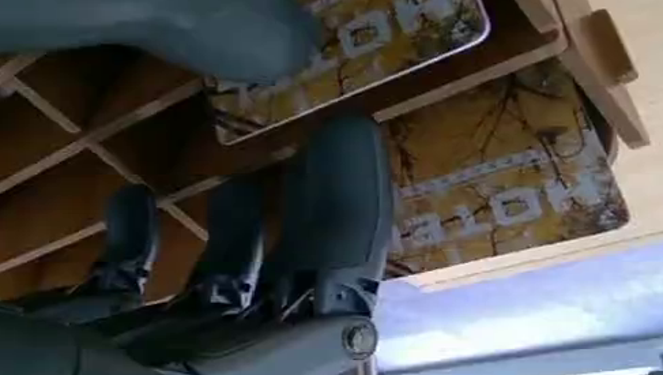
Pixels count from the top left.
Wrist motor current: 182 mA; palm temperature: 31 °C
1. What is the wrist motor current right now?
182 mA
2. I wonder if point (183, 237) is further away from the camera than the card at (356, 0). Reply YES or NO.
YES
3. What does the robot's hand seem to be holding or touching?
It seems to be touching a patterned card.
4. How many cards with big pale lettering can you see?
There are two cards with big pale lettering.
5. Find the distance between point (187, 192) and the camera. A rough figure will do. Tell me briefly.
It's about 17cm away.
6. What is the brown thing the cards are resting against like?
It looks like a wooden rack or tray divided into compartments by thin strips.
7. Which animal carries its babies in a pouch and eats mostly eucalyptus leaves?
The koala carries its babies in a pouch and eats mostly eucalyptus leaves.
